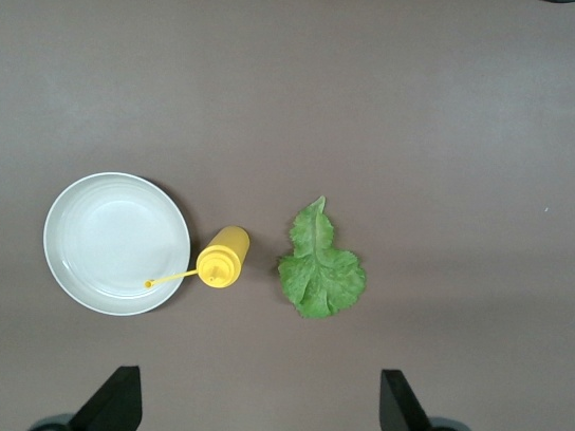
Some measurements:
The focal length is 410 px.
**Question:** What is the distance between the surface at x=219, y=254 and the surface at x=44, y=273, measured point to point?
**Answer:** approximately 321 millimetres

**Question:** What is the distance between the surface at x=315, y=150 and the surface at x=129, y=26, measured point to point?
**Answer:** approximately 293 millimetres

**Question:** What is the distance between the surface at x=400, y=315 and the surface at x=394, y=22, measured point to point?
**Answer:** approximately 403 millimetres

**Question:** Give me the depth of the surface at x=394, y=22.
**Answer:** approximately 542 millimetres

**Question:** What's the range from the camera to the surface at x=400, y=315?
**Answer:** approximately 592 millimetres

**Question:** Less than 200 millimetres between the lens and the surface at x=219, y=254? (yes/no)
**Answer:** no

